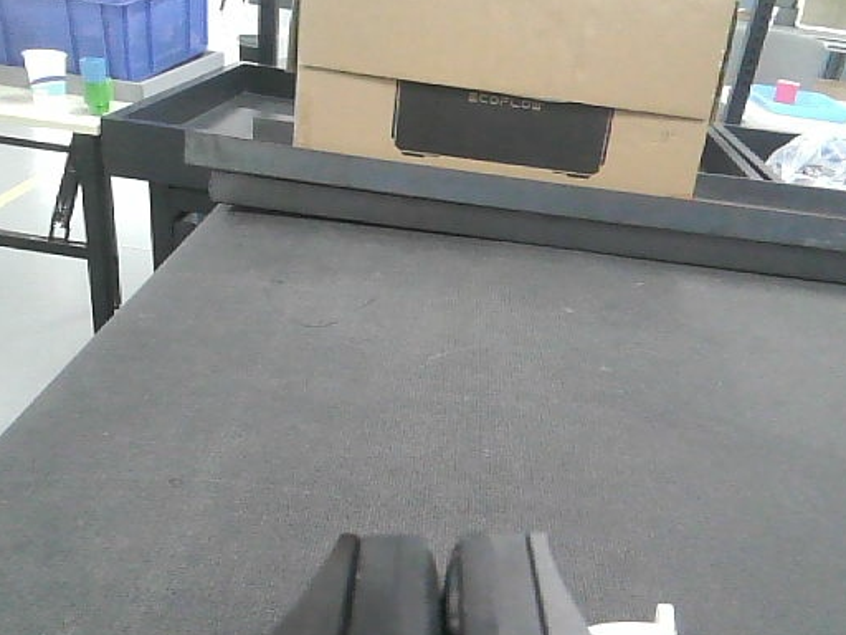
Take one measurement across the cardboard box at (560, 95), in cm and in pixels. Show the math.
Physical size: about 45.9 cm
Edge pixels: (298, 95), (714, 95)
Apparent size = 714 - 298 = 416 px
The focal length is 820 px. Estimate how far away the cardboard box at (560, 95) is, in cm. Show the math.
Distance = focal length * physical size / apparent size = 820 * 45.9 / 416 = 90.5 cm
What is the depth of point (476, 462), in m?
0.574
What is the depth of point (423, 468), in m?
0.560
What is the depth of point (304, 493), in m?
0.525
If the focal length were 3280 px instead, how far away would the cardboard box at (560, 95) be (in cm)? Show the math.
Distance = focal length * physical size / apparent size = 3280 * 45.9 / 416 = 361.9 cm
